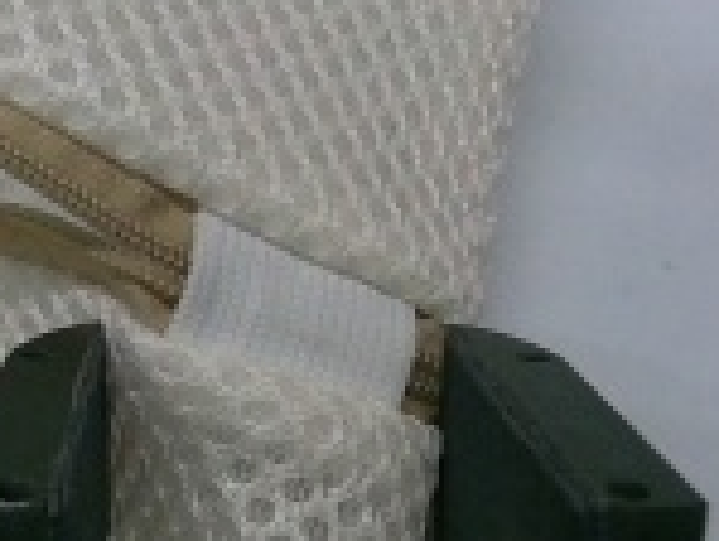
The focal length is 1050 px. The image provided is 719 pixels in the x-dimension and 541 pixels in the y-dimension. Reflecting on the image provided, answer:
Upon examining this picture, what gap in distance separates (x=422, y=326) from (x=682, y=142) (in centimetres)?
7.2

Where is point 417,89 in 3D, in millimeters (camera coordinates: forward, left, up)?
(118, -6, 19)

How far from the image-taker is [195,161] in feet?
0.345

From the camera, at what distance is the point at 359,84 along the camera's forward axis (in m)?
0.115

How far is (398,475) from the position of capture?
9.5 centimetres

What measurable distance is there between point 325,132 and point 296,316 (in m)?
0.021

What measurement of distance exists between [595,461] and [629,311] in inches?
2.83

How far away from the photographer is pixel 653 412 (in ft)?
0.467

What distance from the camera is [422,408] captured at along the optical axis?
103 mm

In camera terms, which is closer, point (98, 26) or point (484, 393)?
point (484, 393)

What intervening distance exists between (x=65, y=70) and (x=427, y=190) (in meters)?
0.042

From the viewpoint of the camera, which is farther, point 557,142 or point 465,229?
point 557,142

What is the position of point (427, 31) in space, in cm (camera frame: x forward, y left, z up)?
(12.4, -0.7, 2.7)

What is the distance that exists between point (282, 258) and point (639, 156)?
3.07 inches

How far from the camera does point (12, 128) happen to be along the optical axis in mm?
113

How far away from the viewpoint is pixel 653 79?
16.4 cm

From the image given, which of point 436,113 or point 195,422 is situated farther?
point 436,113

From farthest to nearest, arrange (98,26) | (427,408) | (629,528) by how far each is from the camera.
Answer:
(98,26)
(427,408)
(629,528)

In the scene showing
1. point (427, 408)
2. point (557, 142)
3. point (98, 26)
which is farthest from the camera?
point (557, 142)

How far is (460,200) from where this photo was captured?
11.5cm

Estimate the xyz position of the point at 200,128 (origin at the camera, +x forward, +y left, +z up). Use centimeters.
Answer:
(10.3, 1.6, 1.4)

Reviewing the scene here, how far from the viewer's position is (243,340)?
9.5cm

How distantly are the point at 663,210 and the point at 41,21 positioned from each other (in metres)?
0.088
